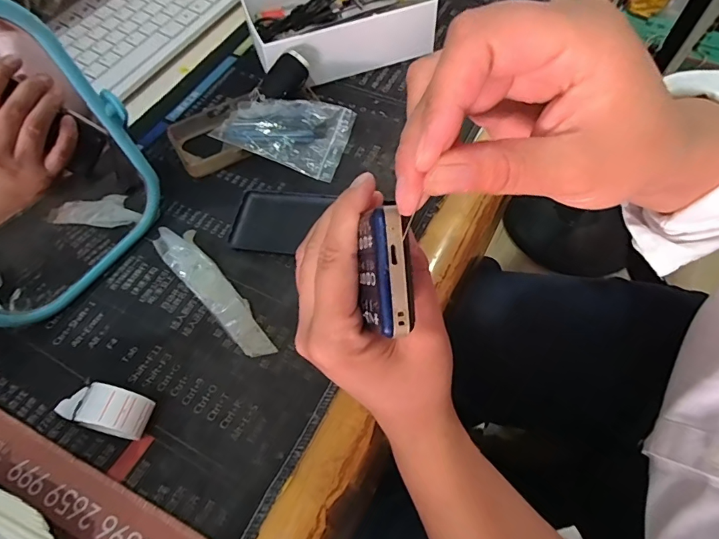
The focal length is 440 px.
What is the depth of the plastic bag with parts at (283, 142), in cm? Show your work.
Endpoints: (211, 131), (332, 180)
Actual size ≈ 11.3 cm
Size in pixels = √((332 - 211)² + (180 - 131)²) = 131 px
Depth = focal length · actual size / size in pixels = 440 · 11.3 / 131 = 38.0 cm
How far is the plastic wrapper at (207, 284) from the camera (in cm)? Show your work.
Endpoints: (164, 226), (261, 356)
Actual size ≈ 11.6 cm
Size in pixels = √((261 - 164)² + (356 - 226)²) = 162 px
Depth = focal length · actual size / size in pixels = 440 · 11.6 / 162 = 31.5 cm
